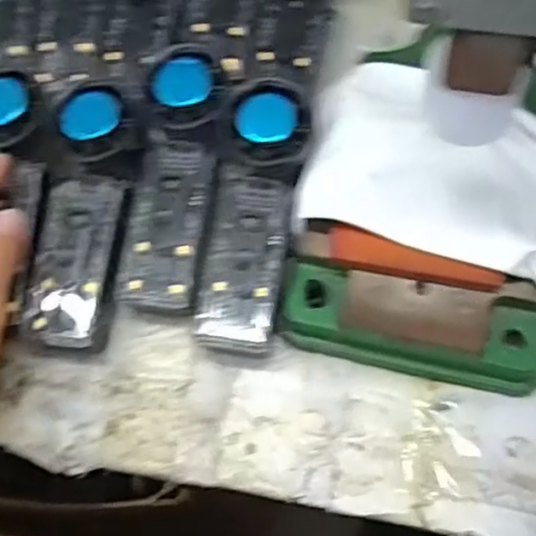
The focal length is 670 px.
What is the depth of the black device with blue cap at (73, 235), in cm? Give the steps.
Opposite edges: (107, 83), (60, 352)
Real span ~ 16.2 cm
Span in pixels = sqrt((107 - 60)**2 + (352 - 83)**2) = 273 px
Distance from the camera = focal length * real span / span in pixels = 670 * 16.2 / 273 = 39.8 cm
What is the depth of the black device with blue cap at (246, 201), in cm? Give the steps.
Opposite edges: (278, 81), (228, 354)
Real span ~ 16.3 cm
Span in pixels = sqrt((278 - 228)**2 + (354 - 81)**2) = 278 px
Distance from the camera = focal length * real span / span in pixels = 670 * 16.3 / 278 = 39.3 cm
